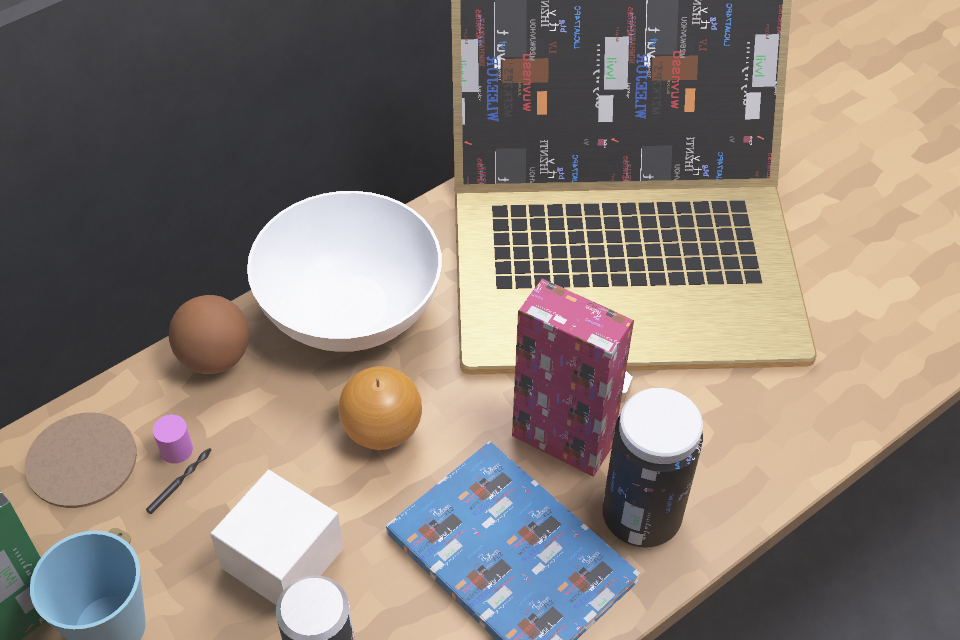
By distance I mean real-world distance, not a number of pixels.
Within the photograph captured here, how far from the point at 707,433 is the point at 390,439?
29.1 centimetres

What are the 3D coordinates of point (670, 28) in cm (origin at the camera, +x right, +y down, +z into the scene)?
(19.0, -29.1, 130.4)

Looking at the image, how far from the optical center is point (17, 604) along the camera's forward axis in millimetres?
1033

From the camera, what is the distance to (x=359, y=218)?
130.0cm

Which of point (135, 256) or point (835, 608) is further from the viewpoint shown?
point (835, 608)

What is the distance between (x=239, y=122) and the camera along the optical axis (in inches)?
56.92

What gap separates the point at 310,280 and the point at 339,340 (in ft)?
0.450

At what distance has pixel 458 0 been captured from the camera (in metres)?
1.288

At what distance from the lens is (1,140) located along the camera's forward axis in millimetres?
1256

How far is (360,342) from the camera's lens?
1.184 m

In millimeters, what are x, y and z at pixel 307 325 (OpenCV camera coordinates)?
(-167, 5, 1259)

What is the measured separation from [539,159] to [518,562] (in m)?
0.449

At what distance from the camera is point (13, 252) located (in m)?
1.357

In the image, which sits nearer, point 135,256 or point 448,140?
point 135,256

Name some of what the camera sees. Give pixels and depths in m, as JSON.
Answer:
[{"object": "box", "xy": [569, 375], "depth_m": 1.071}, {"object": "cylinder", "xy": [173, 439], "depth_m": 1.145}]

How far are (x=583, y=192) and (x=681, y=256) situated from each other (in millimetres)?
129

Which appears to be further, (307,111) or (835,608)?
(835,608)

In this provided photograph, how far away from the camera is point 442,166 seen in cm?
174.2
